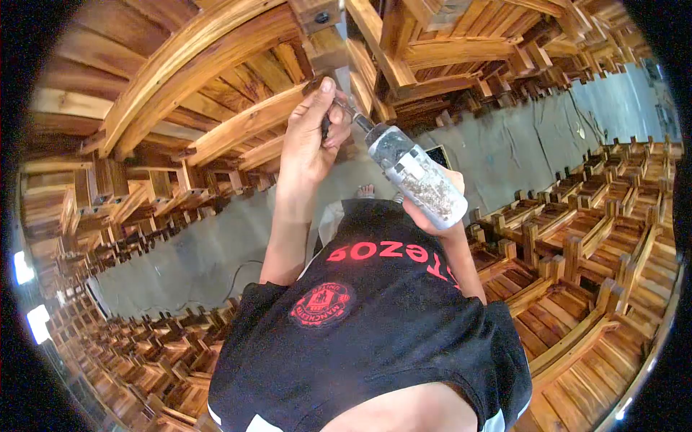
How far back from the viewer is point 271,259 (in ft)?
1.058

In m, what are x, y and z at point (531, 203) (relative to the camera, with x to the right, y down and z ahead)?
(1.226, -0.047, 1.152)

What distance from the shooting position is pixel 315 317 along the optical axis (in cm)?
17.9

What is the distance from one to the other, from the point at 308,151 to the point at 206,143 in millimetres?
415

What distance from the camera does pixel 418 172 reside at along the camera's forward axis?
20.4cm

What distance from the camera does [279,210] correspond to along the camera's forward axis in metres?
0.280

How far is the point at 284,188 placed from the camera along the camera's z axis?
26.1 cm

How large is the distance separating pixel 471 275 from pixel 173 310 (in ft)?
7.697

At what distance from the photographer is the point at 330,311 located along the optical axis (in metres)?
0.184

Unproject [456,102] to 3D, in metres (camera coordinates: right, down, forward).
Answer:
(0.669, -0.693, 1.185)

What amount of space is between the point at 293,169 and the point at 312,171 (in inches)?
0.88

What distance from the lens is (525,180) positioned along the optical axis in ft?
4.269

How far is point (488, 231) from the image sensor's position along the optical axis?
42.72 inches

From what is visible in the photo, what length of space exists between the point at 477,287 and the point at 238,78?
585 mm

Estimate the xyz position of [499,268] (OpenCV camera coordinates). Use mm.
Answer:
(654, 258, 800)

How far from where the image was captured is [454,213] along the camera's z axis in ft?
0.684
